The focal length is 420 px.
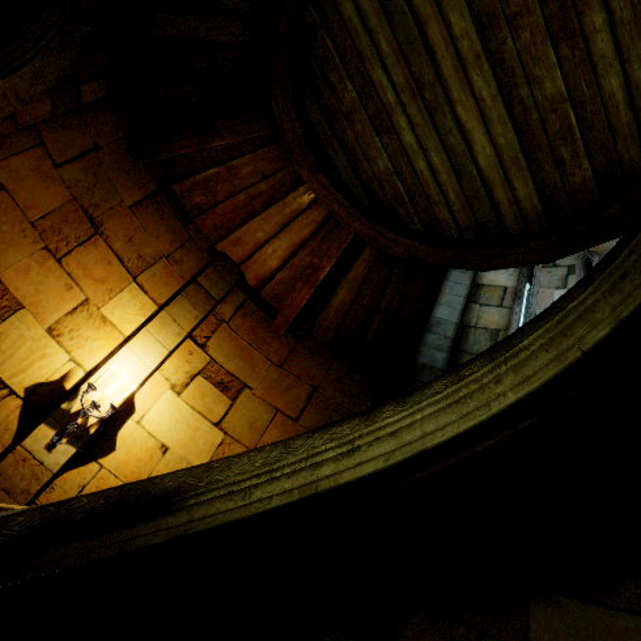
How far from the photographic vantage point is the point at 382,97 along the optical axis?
3.86 metres

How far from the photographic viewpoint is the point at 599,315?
3.34 m

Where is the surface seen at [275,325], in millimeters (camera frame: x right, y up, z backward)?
(-726, -66, -6525)

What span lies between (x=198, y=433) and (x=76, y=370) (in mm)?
1672

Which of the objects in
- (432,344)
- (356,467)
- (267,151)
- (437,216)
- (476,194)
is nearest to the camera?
(356,467)

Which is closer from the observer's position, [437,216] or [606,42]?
[606,42]

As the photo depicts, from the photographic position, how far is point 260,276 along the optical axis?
6.56 meters

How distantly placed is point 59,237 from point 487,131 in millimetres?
4738

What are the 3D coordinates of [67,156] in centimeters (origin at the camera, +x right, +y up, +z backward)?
(-306, 198, -468)

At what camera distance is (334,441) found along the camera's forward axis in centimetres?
297

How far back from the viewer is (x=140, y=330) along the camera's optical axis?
5.27 meters

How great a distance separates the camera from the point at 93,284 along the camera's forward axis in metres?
5.03

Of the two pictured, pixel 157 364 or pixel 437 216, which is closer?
pixel 437 216

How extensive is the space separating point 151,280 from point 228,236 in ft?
4.46

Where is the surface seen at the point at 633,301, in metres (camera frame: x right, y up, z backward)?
(2.27, 0.15, -3.28)

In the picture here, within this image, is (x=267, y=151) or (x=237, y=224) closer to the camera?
(x=267, y=151)

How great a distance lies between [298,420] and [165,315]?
2.36 m

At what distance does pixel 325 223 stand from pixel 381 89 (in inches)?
73.4

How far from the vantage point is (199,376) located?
5.70 m

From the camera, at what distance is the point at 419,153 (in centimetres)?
408

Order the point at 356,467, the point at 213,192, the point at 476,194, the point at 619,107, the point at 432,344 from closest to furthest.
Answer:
the point at 356,467, the point at 619,107, the point at 476,194, the point at 213,192, the point at 432,344

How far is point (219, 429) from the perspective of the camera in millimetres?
5511

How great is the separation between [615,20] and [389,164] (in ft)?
6.31
